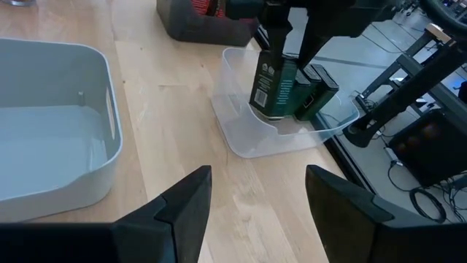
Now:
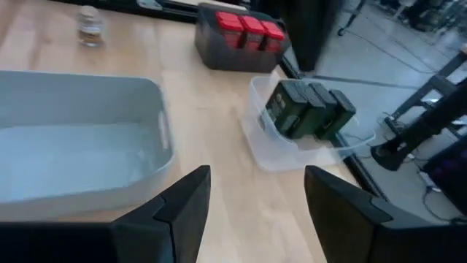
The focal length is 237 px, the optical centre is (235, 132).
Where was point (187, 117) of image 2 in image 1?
[146, 96]
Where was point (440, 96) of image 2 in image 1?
[406, 74]
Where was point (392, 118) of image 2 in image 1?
[362, 96]
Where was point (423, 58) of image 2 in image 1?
[391, 39]
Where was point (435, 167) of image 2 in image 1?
[399, 143]
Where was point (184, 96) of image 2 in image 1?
[144, 72]
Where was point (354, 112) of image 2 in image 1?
[337, 90]
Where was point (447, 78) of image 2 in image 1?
[413, 58]
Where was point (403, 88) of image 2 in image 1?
[373, 67]
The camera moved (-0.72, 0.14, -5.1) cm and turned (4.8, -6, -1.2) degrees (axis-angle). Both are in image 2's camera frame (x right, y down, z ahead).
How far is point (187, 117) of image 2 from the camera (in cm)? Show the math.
Match in image 1: (146, 96)
Lens distortion: small
Without the rotation = (146, 96) rotated by (-4.8, 6, 1.2) degrees = (175, 115)
Shift in x = 175 - 187 = -12 px
Pixels from centre = 175 - 235 = -60 px
Depth = (focal length × move right - pixels from centre × move ahead) / shift = (237 × (-0.72) - (-60) × (-5.1)) / (-12) = (-170.64 - 306) / (-12) = -476.64 / (-12) = 39.7 cm
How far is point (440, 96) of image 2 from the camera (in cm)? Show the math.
Match in image 1: (406, 74)
Lens distortion: small
Without the rotation = (406, 74) rotated by (-4.8, 6, 1.2) degrees = (445, 95)
Shift in x = 445 - 440 = 5 px, too small to triangulate
Depth ≈ 220.4 cm
